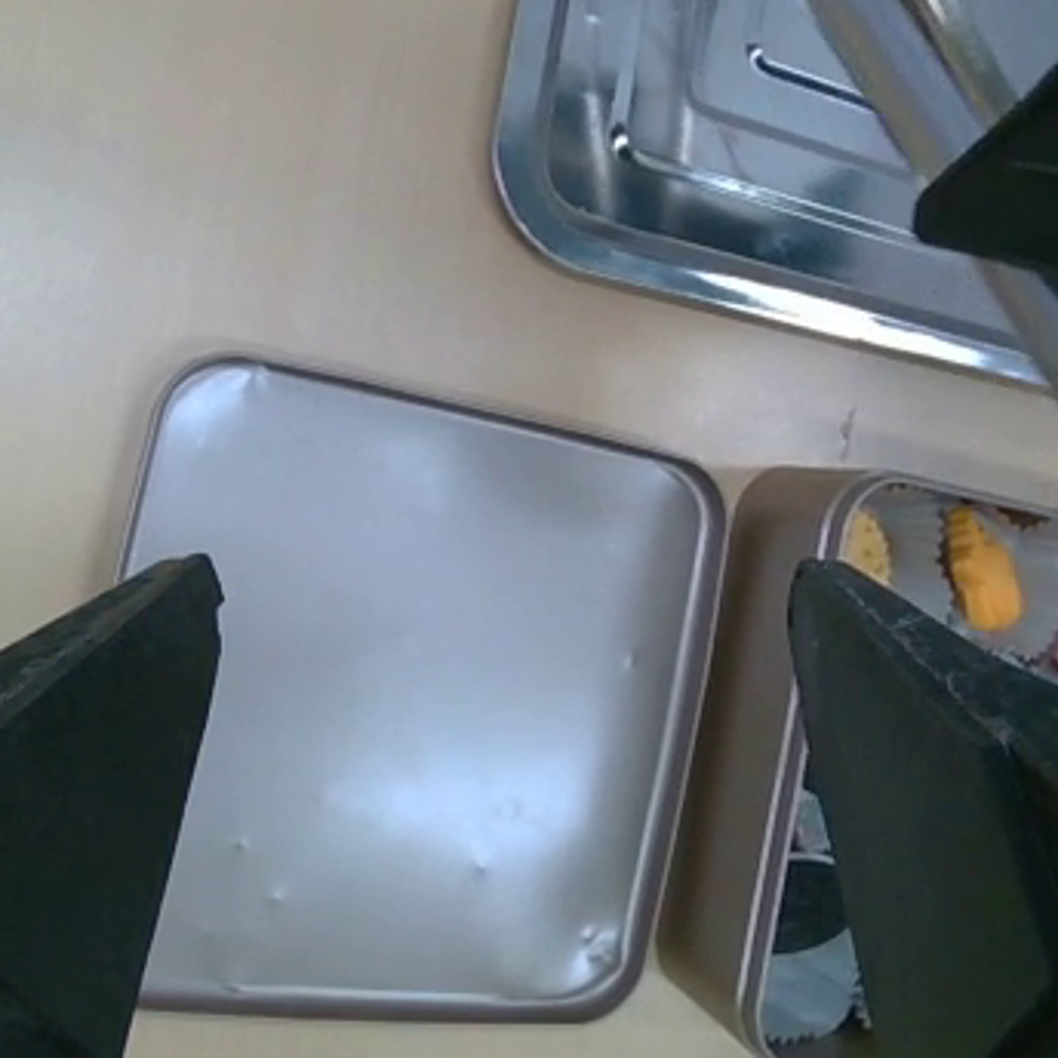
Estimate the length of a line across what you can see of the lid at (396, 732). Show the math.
Physical span ≈ 18.7 cm
Opposite edges: (355, 1016), (446, 401)
Apparent span = √((446 - 355)² + (1016 - 401)²) = 622 px
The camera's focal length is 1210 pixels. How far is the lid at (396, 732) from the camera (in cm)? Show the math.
Distance from the camera = focal length · physical span / apparent span = 1210 · 18.7 / 622 = 36.4 cm
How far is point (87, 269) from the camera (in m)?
0.327
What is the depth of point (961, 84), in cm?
29.9
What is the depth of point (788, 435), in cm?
41.7
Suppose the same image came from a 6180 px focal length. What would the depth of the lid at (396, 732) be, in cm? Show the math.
Distance from the camera = focal length · physical span / apparent span = 6180 · 18.7 / 622 = 185.8 cm
